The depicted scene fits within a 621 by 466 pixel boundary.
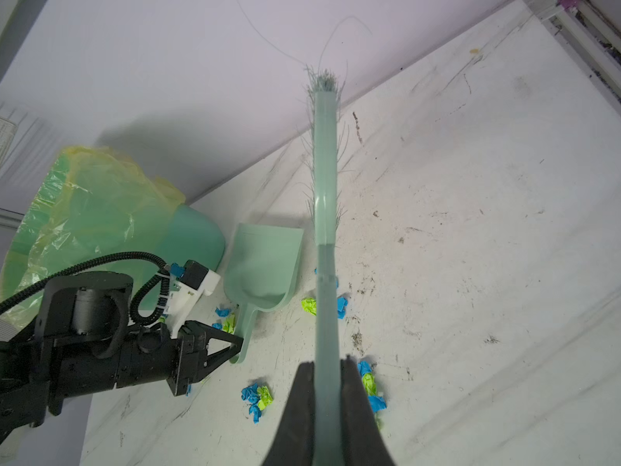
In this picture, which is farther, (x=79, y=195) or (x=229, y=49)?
(x=229, y=49)

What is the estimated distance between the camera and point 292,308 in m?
0.429

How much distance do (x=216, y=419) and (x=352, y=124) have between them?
0.529m

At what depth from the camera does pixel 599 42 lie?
30.6 cm

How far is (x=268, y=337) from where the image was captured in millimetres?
441

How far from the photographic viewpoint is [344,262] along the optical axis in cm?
39.9

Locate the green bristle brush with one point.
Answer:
(325,169)

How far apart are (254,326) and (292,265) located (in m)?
0.123

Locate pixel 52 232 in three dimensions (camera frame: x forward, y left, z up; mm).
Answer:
(356, 331, 1)

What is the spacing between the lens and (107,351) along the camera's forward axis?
0.963ft

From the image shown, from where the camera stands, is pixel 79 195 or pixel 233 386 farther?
pixel 233 386

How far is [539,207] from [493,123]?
121 millimetres

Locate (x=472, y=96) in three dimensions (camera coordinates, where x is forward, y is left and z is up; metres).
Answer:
(0.353, -0.230, 0.180)

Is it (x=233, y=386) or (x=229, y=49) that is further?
(x=233, y=386)

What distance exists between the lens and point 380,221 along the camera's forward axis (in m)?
0.383

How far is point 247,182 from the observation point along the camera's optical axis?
1.943 feet

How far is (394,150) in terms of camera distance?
40.3 centimetres

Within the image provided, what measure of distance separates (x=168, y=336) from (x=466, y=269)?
1.226ft
